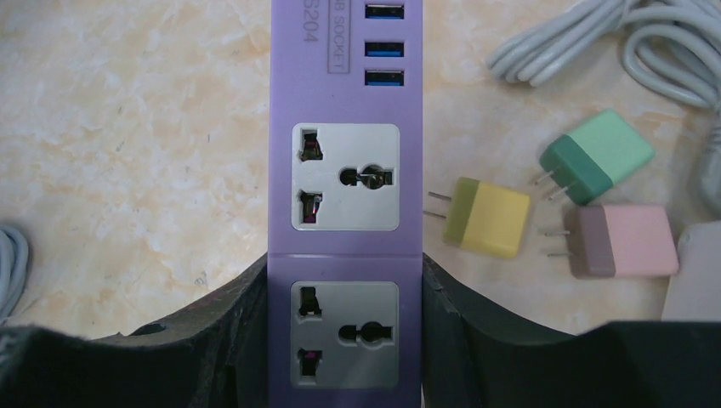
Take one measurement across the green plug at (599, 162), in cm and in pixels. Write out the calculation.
Actual span ≈ 3.9 cm
Opposite edges: (577, 128), (614, 184)
Span in pixels = √((614 − 577)² + (184 − 128)²) = 67 px
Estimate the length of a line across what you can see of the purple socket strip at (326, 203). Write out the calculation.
Actual span ≈ 4.7 cm
Opposite edges: (269, 203), (421, 203)
Span in pixels = 421 − 269 = 152 px
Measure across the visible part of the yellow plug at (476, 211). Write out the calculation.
Actual span ≈ 4.2 cm
Opposite edges: (467, 249), (484, 182)
Span in pixels = √((484 − 467)² + (249 − 182)²) = 69 px
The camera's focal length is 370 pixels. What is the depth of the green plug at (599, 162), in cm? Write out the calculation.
Depth = focal length × actual span / span in pixels = 370 × 3.9 / 67 = 21.5 cm
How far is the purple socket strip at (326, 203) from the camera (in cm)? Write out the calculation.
Depth = focal length × actual span / span in pixels = 370 × 4.7 / 152 = 11.4 cm
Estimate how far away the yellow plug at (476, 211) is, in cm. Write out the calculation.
Depth = focal length × actual span / span in pixels = 370 × 4.2 / 69 = 22.5 cm
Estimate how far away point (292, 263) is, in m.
0.113
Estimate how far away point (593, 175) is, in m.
0.212
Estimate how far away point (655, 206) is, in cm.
20.1
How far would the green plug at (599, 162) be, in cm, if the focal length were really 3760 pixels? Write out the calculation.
Depth = focal length × actual span / span in pixels = 3760 × 3.9 / 67 = 218.9 cm
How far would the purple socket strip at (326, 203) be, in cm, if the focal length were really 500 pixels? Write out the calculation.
Depth = focal length × actual span / span in pixels = 500 × 4.7 / 152 = 15.5 cm
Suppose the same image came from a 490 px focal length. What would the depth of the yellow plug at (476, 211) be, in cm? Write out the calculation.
Depth = focal length × actual span / span in pixels = 490 × 4.2 / 69 = 29.8 cm
